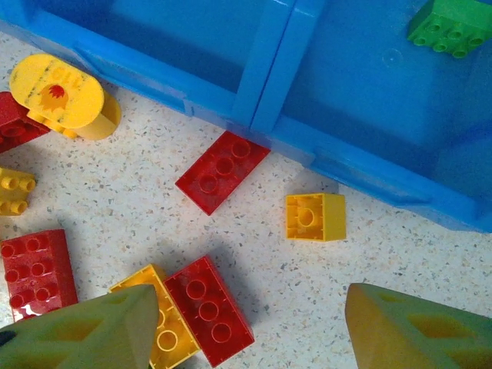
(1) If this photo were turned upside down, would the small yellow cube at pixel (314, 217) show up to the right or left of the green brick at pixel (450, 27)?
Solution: right
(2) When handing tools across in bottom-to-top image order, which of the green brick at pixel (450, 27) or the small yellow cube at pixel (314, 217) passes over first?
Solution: the small yellow cube
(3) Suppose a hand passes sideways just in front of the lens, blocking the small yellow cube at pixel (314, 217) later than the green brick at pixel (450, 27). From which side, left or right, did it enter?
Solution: right
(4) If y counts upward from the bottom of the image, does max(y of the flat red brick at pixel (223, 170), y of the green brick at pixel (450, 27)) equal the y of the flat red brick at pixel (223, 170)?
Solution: no
